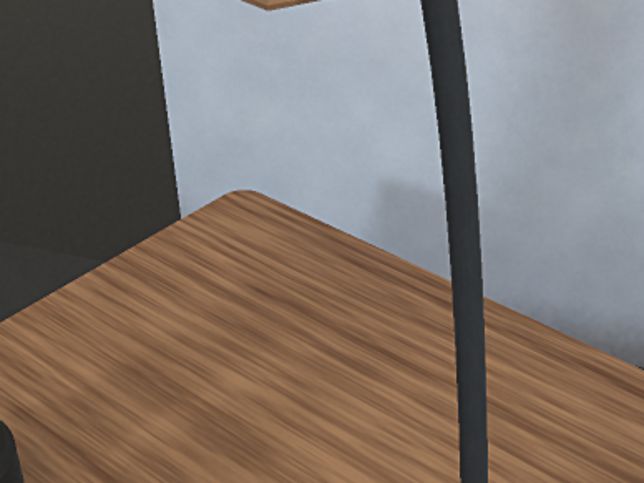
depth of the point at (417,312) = 78cm.
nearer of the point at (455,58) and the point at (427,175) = The point at (455,58).
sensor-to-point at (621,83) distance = 93cm.
